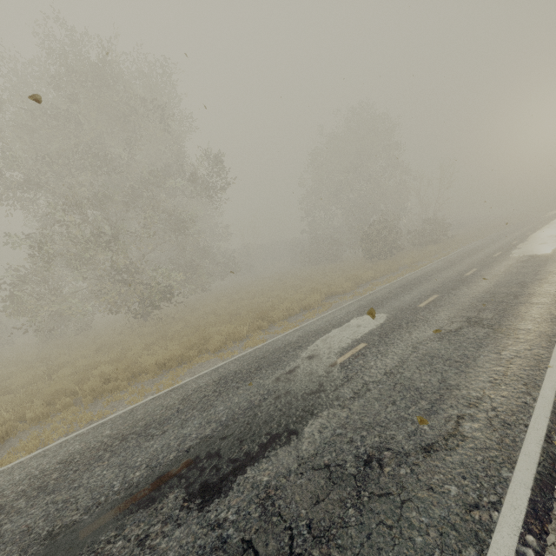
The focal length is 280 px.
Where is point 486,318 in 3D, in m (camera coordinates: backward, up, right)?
(-7.55, -1.10, 5.67)

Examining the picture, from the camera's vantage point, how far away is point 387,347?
6.98m

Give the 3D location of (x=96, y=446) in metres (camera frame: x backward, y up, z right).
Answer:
(-5.53, -3.34, -3.60)

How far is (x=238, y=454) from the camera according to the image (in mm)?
4320

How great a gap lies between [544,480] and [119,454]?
620cm

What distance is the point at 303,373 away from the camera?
6.60 meters

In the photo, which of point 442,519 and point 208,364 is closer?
point 442,519

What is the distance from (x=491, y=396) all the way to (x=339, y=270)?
2166 cm

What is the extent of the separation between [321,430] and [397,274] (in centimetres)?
1612

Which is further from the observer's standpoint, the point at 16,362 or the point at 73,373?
the point at 16,362

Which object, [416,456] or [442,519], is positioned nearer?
[442,519]

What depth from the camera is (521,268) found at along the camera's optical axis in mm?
11945

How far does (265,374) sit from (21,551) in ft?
15.3

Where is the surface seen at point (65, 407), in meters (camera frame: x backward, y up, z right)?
(-8.20, -3.83, -6.27)

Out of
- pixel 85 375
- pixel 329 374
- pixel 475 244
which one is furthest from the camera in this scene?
pixel 475 244

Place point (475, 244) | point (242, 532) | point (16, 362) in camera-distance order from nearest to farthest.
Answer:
point (242, 532) → point (16, 362) → point (475, 244)

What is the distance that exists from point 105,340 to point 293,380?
1376 cm

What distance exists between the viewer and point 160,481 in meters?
4.10

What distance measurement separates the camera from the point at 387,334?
25.8 feet

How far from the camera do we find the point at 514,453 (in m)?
3.44

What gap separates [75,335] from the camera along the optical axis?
21234 millimetres

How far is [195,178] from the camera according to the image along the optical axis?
1756cm

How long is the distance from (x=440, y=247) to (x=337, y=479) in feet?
96.6
